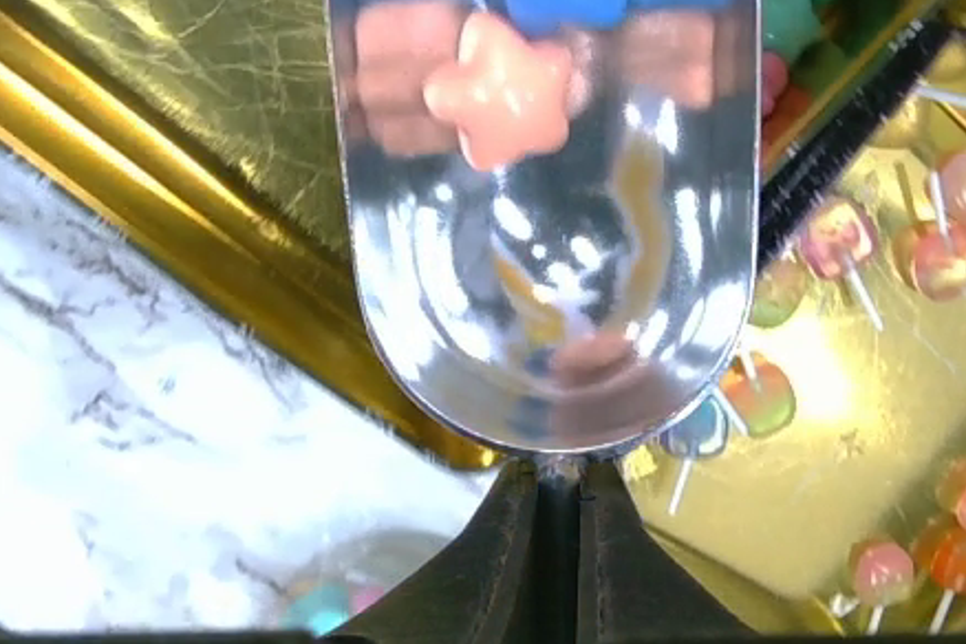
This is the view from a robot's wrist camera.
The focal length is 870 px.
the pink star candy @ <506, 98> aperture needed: 2.0 centimetres
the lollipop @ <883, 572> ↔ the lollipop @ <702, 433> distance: 9.4 centimetres
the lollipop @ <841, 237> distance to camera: 24.4 centimetres
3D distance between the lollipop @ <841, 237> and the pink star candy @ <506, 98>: 14.4 centimetres
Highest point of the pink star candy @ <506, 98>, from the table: 10.4 centimetres
